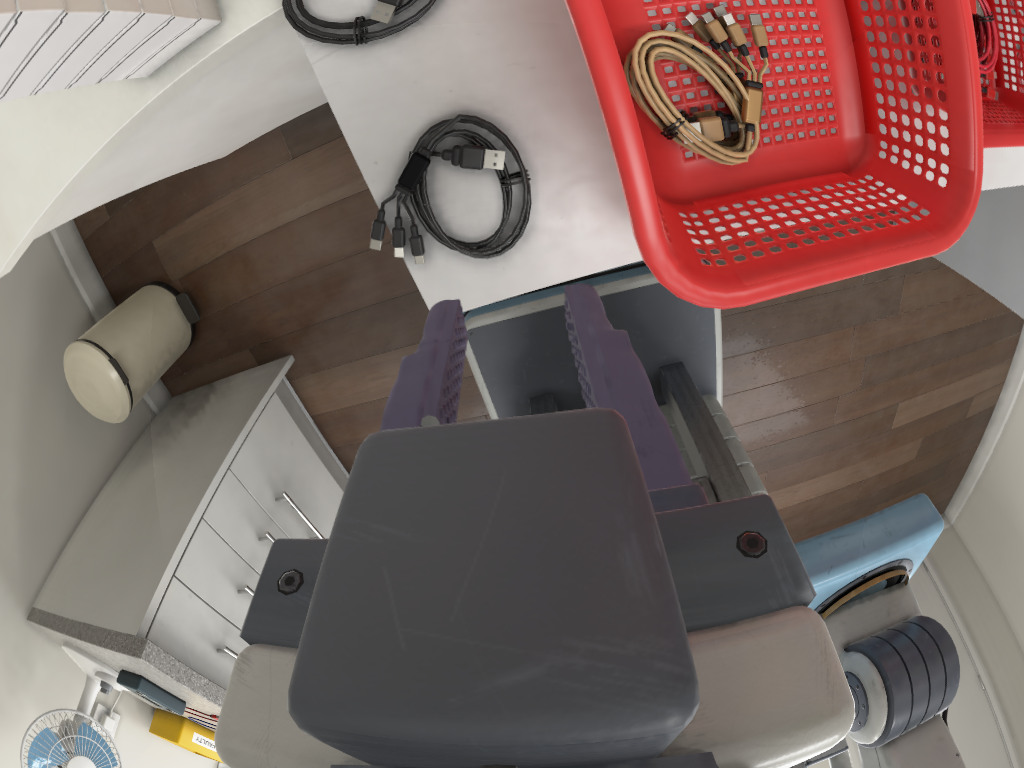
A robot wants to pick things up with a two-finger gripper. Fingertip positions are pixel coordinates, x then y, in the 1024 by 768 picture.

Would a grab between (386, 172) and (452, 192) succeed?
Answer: Yes

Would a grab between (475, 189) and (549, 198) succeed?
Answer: No

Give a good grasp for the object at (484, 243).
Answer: [[387, 160], [451, 191]]

